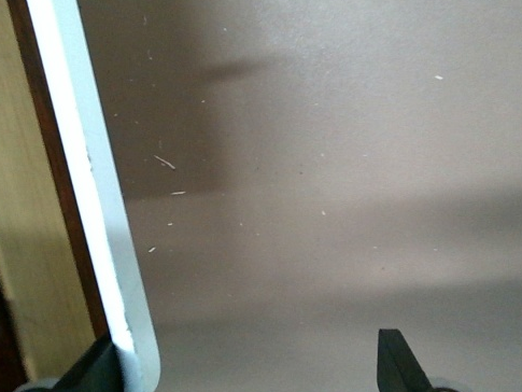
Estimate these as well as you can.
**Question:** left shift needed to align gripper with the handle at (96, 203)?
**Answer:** yes

